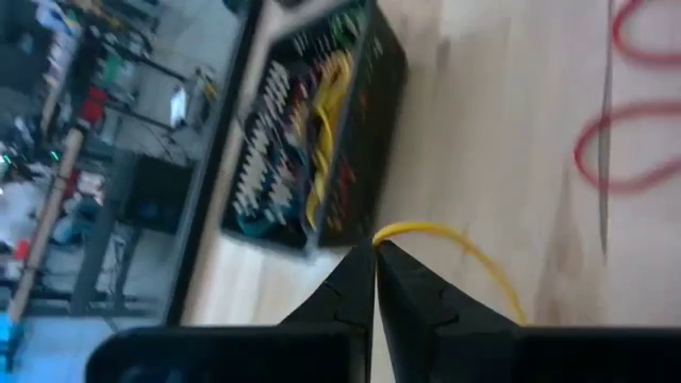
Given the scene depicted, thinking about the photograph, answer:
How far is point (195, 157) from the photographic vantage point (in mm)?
2767

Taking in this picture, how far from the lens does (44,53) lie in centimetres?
239.8

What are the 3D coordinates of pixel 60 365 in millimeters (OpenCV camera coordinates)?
(-2983, 1798, 3592)

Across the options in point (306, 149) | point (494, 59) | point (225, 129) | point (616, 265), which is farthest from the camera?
point (225, 129)

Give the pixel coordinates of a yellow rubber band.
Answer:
(448, 236)

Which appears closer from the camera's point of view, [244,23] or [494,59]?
[494,59]

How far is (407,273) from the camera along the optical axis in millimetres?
79

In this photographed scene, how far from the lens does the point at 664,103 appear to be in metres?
0.126

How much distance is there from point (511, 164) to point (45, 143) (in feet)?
10.959

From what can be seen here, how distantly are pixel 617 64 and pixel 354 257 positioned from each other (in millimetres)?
139

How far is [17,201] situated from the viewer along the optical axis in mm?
2460

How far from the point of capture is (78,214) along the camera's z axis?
241.0cm

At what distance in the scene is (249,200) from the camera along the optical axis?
0.815 feet

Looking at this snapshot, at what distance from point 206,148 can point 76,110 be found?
2.972m

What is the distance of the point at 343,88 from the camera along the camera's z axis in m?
0.200

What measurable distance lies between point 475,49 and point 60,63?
322.2cm

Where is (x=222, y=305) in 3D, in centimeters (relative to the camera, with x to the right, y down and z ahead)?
(-10.9, 10.1, 31.1)

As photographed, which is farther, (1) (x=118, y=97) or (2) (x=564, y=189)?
(1) (x=118, y=97)
